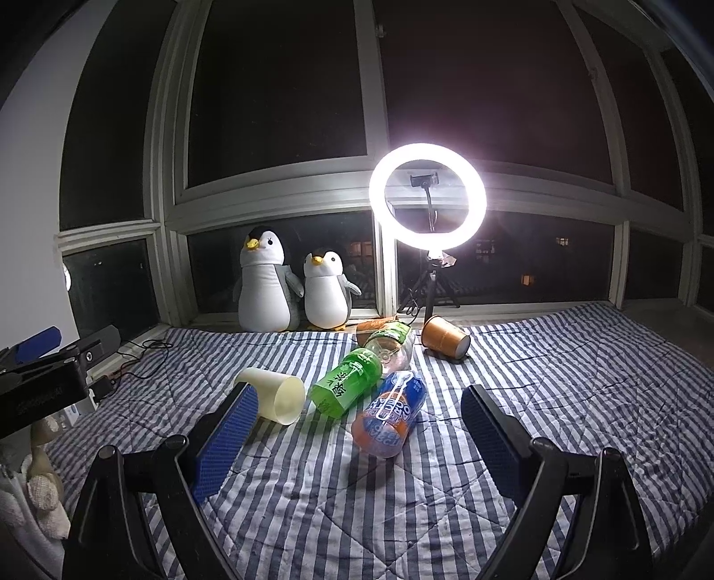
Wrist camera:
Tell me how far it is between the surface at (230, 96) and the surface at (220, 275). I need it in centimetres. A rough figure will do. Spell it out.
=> sixty-three centimetres
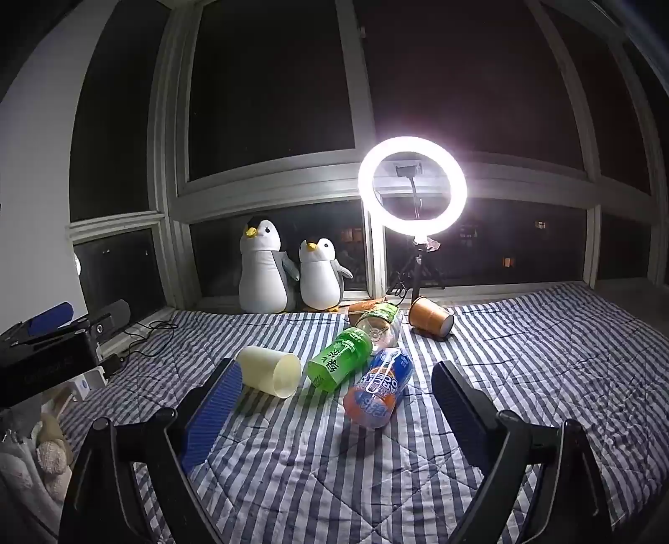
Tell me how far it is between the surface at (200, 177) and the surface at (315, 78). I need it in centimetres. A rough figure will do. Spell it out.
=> fifty-two centimetres
